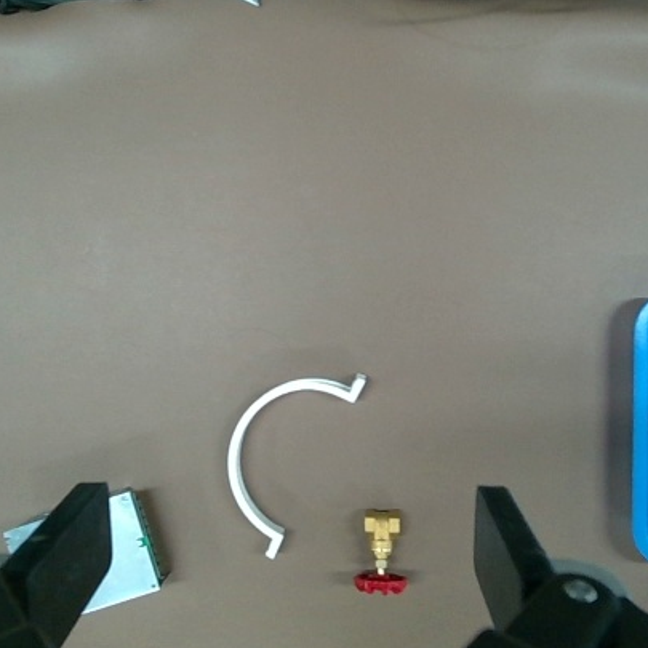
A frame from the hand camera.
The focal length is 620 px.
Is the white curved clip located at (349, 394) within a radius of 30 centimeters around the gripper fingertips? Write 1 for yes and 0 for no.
0
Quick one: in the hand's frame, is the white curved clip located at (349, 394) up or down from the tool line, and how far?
down by 8.3 centimeters
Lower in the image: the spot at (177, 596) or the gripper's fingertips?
the spot at (177, 596)
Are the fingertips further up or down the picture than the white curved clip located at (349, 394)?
down
